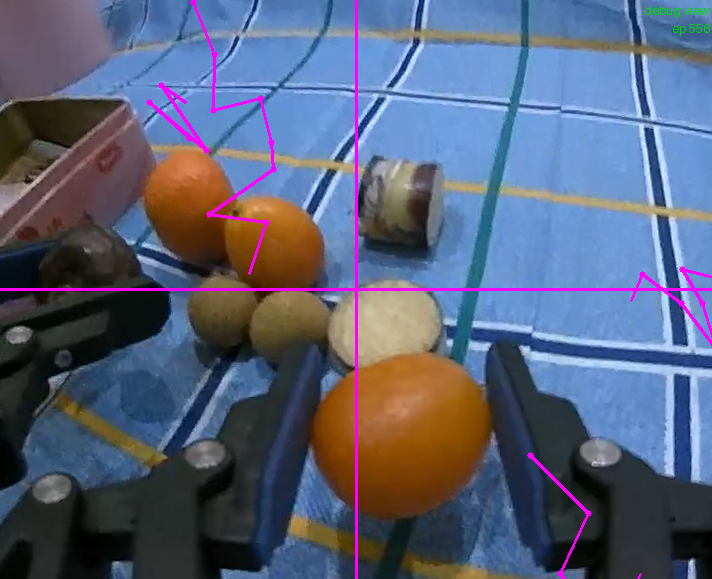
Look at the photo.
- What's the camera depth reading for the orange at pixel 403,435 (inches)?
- 3.9 inches
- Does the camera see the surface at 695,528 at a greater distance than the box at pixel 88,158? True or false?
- false
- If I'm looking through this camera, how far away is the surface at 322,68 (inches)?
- 13.4 inches
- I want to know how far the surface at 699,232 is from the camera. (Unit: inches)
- 7.2 inches
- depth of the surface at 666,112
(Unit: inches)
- 9.7 inches
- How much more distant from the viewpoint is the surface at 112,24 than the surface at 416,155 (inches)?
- 9.5 inches
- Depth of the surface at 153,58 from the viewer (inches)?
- 16.5 inches
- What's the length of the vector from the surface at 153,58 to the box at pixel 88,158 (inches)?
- 9.5 inches
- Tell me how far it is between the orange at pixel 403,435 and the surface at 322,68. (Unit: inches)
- 11.9 inches
